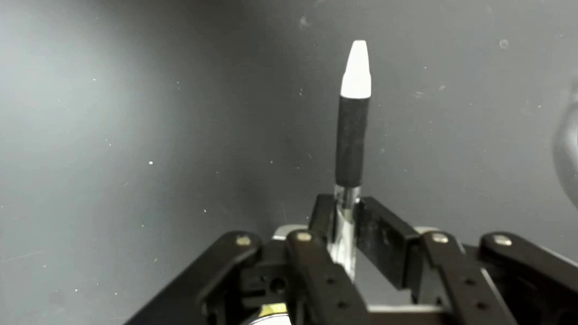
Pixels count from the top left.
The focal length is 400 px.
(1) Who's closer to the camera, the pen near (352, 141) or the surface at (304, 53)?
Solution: the pen near (352, 141)
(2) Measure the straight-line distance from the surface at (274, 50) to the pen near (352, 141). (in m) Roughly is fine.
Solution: 0.24 meters
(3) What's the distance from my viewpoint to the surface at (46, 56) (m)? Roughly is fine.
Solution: 0.33 meters
